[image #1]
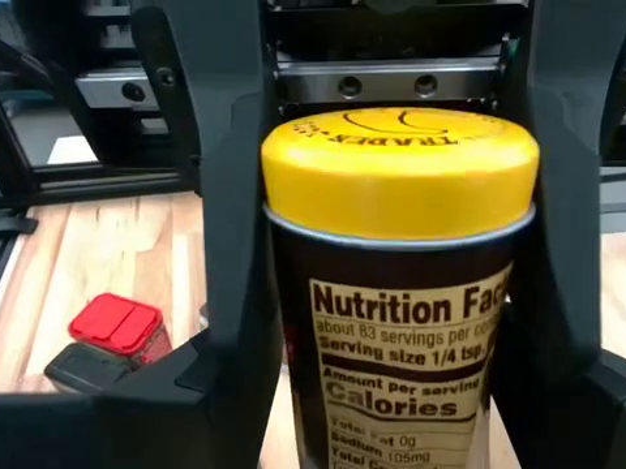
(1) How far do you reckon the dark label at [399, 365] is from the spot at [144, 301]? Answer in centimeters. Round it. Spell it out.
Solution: forty-six centimetres
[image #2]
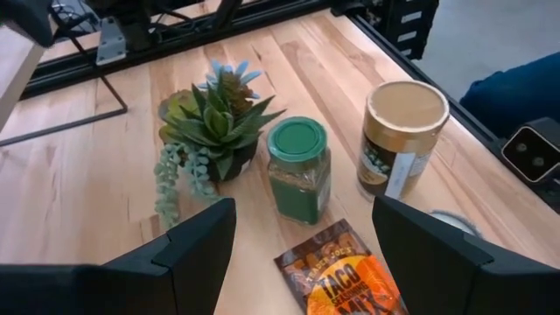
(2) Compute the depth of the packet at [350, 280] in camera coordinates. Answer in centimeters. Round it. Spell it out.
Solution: twenty-four centimetres
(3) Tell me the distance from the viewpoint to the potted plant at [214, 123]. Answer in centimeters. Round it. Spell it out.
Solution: twenty-five centimetres
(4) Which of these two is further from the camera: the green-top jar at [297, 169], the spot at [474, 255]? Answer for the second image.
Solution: the green-top jar at [297, 169]
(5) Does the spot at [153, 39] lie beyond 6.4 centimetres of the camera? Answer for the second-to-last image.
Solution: yep
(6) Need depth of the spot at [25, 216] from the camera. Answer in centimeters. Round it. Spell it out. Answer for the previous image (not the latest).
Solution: fifty-seven centimetres
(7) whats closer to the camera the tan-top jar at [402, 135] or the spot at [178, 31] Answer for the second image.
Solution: the tan-top jar at [402, 135]
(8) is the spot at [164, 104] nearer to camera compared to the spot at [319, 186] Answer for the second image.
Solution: nope
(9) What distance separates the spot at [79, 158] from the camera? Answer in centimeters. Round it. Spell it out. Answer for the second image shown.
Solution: thirty-eight centimetres
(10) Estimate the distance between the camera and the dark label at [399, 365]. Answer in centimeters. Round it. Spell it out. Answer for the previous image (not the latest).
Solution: seven centimetres
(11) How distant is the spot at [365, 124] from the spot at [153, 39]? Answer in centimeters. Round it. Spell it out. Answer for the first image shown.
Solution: six centimetres
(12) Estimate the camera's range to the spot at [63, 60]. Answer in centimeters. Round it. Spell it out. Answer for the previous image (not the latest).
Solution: twelve centimetres
